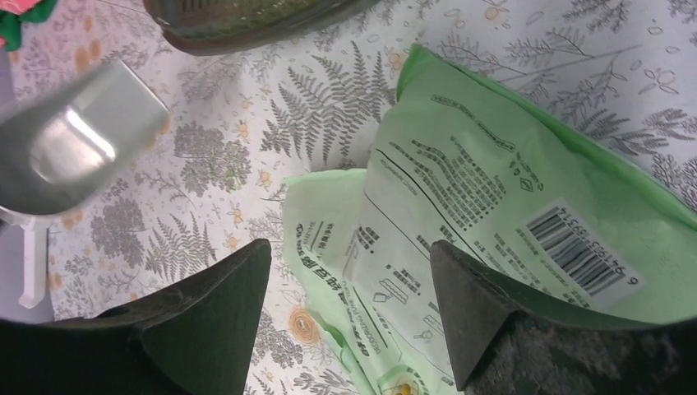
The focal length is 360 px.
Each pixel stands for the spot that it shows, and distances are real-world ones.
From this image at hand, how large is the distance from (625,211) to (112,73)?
36.9 cm

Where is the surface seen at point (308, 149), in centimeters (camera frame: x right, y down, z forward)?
(-4.2, -5.1, 34.6)

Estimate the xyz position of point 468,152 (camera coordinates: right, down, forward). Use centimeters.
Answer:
(7.0, -2.9, 21.3)

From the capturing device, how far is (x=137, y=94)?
0.279 metres

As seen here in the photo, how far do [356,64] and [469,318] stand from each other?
0.262 metres

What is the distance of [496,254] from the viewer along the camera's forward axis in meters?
0.236

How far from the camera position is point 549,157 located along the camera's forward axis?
8.50 inches

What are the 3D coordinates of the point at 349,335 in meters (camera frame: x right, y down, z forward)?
(-0.002, 0.103, 0.274)

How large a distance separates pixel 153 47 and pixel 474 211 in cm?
43.7

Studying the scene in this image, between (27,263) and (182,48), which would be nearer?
(182,48)

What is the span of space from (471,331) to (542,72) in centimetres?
21.5

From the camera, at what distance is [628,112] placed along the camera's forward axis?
22.4 centimetres

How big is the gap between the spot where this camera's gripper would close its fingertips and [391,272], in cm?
7.2

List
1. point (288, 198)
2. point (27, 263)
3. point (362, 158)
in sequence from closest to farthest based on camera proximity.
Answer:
point (288, 198) → point (362, 158) → point (27, 263)

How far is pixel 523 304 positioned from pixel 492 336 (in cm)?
1.2

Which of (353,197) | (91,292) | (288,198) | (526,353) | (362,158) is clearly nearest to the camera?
(526,353)

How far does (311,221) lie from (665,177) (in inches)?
9.13

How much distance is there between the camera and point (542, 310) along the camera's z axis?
7.3 cm

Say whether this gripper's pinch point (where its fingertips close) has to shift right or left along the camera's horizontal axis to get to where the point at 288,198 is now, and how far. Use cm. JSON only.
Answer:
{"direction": "left", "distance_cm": 5.1}

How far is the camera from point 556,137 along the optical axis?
225 mm

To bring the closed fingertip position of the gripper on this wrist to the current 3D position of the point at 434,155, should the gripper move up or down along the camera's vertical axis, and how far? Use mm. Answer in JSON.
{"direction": "up", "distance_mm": 45}

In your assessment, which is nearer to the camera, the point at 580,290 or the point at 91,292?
the point at 580,290

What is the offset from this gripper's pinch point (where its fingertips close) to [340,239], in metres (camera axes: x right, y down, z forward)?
(-0.007, 0.008, 0.094)

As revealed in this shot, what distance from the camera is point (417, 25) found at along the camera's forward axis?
281mm

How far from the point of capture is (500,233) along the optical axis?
0.761 feet

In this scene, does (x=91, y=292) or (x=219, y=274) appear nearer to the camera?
(x=219, y=274)

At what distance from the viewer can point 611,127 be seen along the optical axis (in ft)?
0.751
